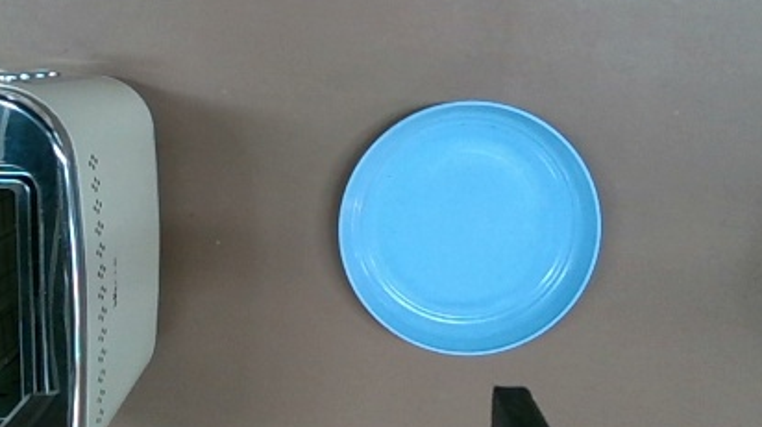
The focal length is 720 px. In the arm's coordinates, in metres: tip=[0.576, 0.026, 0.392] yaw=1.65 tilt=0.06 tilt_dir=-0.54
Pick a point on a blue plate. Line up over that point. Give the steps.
Blue plate: pixel (468, 209)
Where the gripper would land: (334, 145)
Offset right in the image ≈ 0.104 m
Offset up in the image ≈ -0.051 m
Image right, in the arm's axes = (cos(yaw), sin(yaw)) = (cos(1.65), sin(1.65)) = (-0.079, 0.997)
Image up, in the arm's axes = (-sin(yaw), cos(yaw)) = (-0.997, -0.079)
Move = offset right · image right + offset up · image up = 0.104 · (-0.079, 0.997) + (-0.051) · (-0.997, -0.079) = (0.043, 0.108) m
New position = tip + move = (0.576, 0.026) + (0.043, 0.108) = (0.619, 0.134) m
Length of the move = √(0.043² + 0.108²) = 0.116 m
Lined up to begin with (within 0.02 m)? 0.116 ≥ 0.02, so no
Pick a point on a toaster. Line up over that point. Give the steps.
Toaster: pixel (24, 165)
Where the gripper would land: (334, 145)
Offset right in the image ≈ -0.159 m
Offset up in the image ≈ 0.020 m (as if seen from straight overhead; perspective puts the point's pixel below the landing spot)
Image right, in the arm's axes = (cos(yaw), sin(yaw)) = (cos(1.65), sin(1.65)) = (-0.079, 0.997)
Image up, in the arm's axes = (-sin(yaw), cos(yaw)) = (-0.997, -0.079)
Move = offset right · image right + offset up · image up = -0.159 · (-0.079, 0.997) + 0.020 · (-0.997, -0.079) = (-0.007, -0.160) m
New position = tip + move = (0.576, 0.026) + (-0.007, -0.160) = (0.569, -0.134) m
Length of the move = √((-0.007)² + (-0.160)²) = 0.160 m
Lined up to begin with (within 0.02 m)? 0.160 ≥ 0.02, so no
